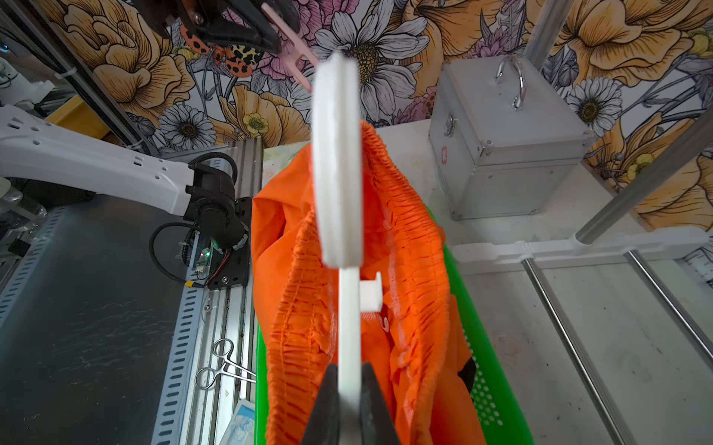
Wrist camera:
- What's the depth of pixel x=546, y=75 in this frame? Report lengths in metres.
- Approximately 0.621 m
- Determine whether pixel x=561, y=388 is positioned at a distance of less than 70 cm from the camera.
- Yes
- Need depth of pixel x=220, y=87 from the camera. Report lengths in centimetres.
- Approximately 58.0 cm
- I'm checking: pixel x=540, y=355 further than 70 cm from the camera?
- No
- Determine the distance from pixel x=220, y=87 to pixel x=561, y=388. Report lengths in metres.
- Approximately 0.813 m
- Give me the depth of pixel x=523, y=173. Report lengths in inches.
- Approximately 15.6 in
